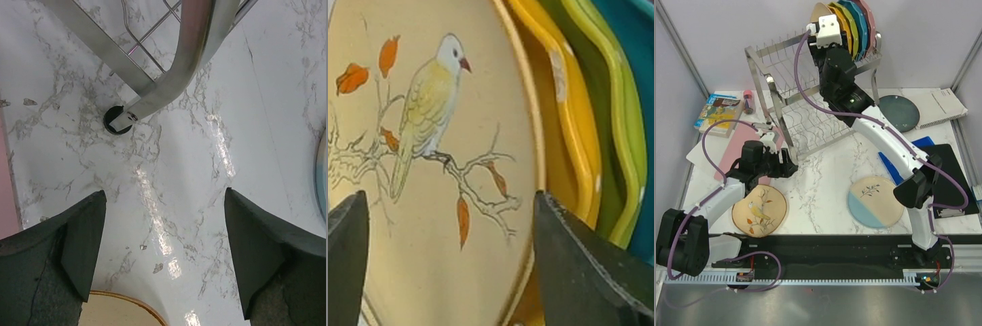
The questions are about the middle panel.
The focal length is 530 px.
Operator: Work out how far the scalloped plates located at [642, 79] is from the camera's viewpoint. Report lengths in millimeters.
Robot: Roughly 218 millimeters
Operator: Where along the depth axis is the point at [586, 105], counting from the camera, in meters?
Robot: Roughly 0.190 meters
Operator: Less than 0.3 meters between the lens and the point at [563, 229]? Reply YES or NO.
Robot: YES
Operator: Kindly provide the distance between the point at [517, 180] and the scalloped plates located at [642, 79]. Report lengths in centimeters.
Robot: Roughly 8.0 centimeters
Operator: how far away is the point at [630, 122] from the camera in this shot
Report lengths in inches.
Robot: Roughly 7.9 inches
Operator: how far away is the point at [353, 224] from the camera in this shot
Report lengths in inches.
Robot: Roughly 5.0 inches
